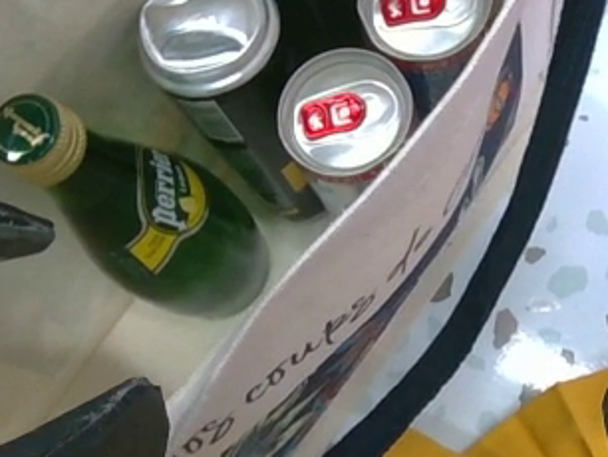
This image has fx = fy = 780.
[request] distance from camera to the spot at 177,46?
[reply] ~305 mm
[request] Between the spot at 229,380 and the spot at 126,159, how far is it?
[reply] ~135 mm
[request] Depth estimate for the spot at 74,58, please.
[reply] ~309 mm
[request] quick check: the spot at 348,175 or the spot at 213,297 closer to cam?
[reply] the spot at 348,175
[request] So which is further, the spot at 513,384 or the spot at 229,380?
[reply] the spot at 513,384
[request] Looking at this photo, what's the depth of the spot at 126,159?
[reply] ~302 mm
